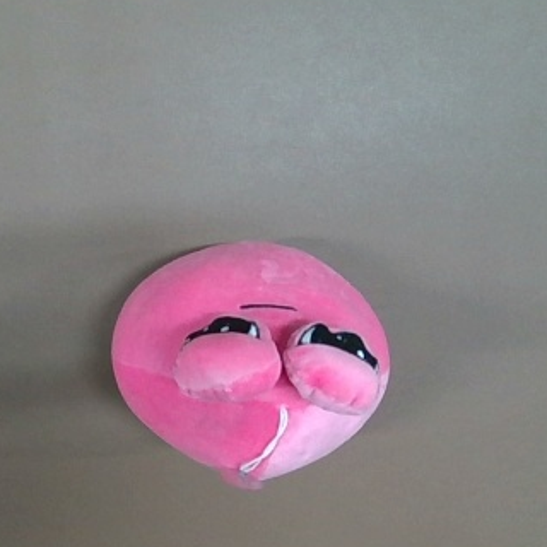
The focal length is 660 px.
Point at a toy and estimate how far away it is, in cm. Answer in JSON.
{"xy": [250, 356], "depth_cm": 32.7}
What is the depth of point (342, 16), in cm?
44.8
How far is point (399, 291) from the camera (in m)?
0.51
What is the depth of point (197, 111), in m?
0.47
